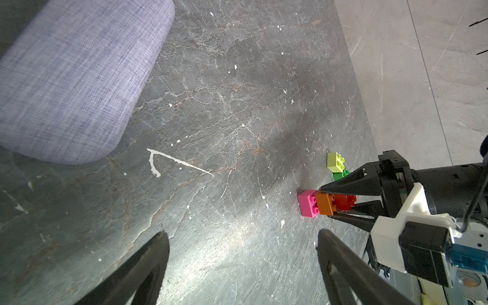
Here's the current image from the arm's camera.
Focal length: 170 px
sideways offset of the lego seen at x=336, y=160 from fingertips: right: 19 cm
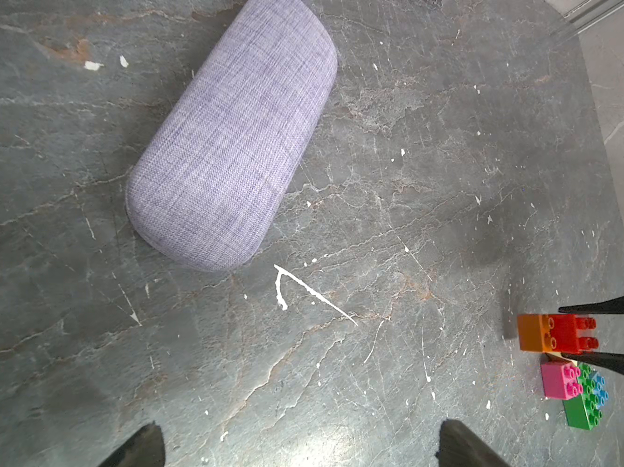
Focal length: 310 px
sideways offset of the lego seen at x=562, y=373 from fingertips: right: 27 cm
